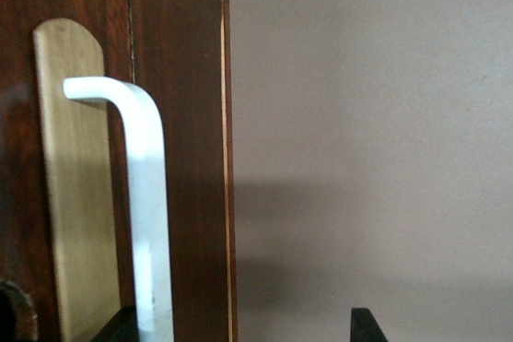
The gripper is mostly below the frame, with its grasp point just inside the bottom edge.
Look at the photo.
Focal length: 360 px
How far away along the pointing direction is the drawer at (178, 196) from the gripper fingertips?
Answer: 50 millimetres.
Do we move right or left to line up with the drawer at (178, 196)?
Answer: Left.
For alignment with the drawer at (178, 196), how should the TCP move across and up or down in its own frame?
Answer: Left: 42 millimetres; up: 55 millimetres.
